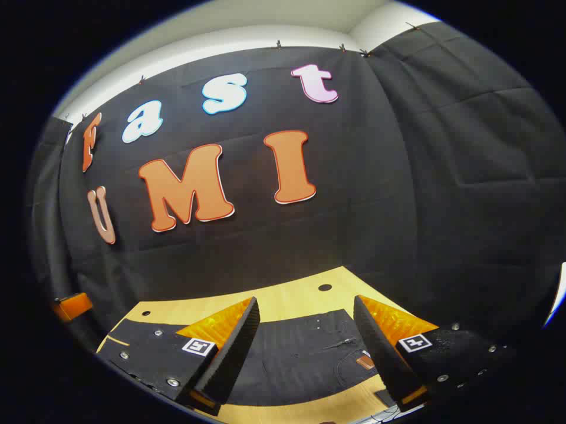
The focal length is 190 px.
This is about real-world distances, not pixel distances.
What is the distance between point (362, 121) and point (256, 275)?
3.034ft

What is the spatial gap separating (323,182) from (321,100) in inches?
17.03

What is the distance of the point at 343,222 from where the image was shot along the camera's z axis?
0.81 metres

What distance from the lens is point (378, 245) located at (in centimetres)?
82.6

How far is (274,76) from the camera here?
2.101ft

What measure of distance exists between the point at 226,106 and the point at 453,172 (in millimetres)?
973

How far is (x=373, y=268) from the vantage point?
84.8cm

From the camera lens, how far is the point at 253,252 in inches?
28.37

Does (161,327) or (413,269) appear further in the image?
(413,269)

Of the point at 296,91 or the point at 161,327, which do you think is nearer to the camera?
the point at 161,327

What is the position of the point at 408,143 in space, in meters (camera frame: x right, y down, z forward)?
(0.582, -0.379, 0.697)

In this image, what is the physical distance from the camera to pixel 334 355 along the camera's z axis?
291 millimetres

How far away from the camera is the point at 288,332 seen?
431 millimetres

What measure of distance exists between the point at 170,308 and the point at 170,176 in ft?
2.08

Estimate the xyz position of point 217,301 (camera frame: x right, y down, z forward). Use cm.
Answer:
(-28.5, 42.1, 67.8)

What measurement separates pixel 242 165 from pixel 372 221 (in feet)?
2.08

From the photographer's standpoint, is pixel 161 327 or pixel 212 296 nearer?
pixel 161 327

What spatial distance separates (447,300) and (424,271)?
0.23 m

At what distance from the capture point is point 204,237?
663 millimetres

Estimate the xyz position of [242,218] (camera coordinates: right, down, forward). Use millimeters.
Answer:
(-152, 28, 690)

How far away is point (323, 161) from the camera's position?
29.53 inches
